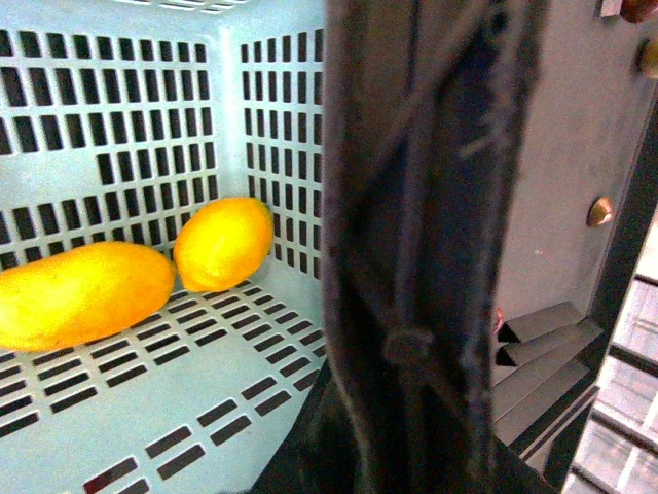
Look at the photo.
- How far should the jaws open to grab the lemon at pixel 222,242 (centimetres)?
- Somewhere near 7.2 cm.
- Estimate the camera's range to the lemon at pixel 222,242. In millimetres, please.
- That's 290 mm.
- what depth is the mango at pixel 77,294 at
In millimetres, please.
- Somewhere near 240 mm.
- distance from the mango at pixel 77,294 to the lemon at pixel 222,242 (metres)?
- It comes to 0.094 m.
